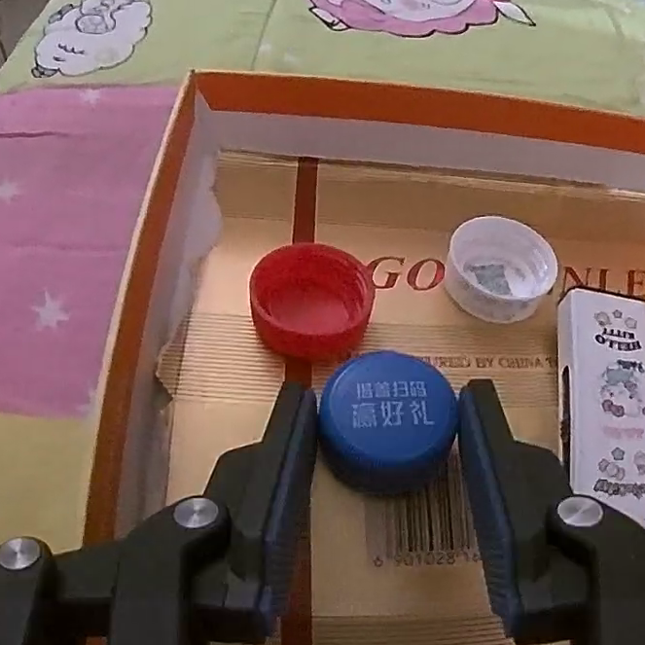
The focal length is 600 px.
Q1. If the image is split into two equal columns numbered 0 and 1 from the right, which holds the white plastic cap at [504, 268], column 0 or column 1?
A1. column 0

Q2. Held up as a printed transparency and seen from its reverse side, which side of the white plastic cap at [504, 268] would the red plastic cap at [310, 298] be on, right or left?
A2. right

